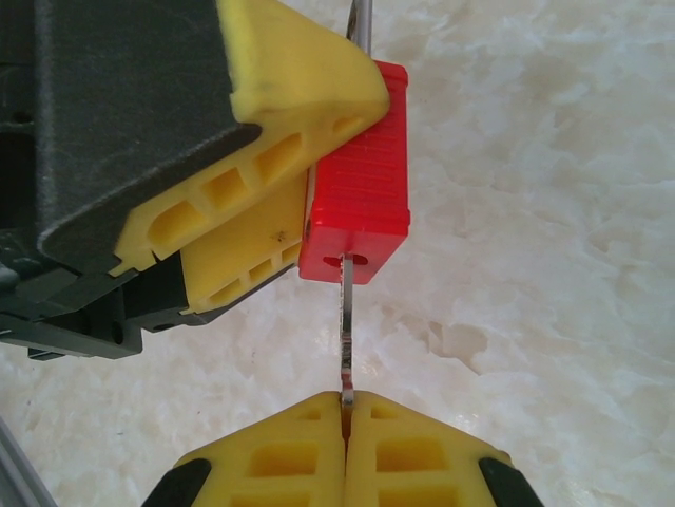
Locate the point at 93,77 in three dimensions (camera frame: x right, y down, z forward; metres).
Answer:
(-0.040, -0.030, 0.067)

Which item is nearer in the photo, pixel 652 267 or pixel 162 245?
pixel 162 245

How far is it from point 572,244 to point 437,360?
116 mm

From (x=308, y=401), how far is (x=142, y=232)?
1.79 inches

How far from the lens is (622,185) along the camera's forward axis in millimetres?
269

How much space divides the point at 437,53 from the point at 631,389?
0.304 metres

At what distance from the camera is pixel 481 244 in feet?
0.954

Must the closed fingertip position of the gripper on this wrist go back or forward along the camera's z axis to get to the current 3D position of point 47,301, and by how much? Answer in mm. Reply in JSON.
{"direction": "back", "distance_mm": 21}

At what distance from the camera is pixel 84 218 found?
6.1cm

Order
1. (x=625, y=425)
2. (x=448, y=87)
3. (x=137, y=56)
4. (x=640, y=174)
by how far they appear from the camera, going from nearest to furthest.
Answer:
(x=137, y=56)
(x=625, y=425)
(x=640, y=174)
(x=448, y=87)

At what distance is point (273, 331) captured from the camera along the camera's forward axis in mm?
329

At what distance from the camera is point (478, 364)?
0.860ft

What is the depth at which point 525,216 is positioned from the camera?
28.6 centimetres

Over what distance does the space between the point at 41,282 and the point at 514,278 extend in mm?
265

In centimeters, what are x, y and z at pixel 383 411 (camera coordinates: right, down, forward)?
(0.9, 3.0, 8.1)

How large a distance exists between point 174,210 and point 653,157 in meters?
0.309

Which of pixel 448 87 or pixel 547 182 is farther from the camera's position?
pixel 448 87

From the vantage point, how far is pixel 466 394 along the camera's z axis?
258 mm

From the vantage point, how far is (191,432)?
322 mm

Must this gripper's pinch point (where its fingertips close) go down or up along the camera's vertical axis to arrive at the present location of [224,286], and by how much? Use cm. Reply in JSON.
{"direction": "up", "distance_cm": 2.7}

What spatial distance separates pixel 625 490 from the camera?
212 mm

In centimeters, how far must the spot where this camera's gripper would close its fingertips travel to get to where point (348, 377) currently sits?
1.2

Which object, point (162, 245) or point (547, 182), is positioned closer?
point (162, 245)

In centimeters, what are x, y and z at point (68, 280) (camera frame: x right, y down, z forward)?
(-4.6, 0.4, 7.0)

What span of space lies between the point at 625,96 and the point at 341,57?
0.981ft

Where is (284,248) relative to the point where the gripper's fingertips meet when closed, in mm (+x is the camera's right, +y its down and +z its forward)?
(-16, -38, 26)

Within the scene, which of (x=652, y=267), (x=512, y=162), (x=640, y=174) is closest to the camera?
(x=652, y=267)
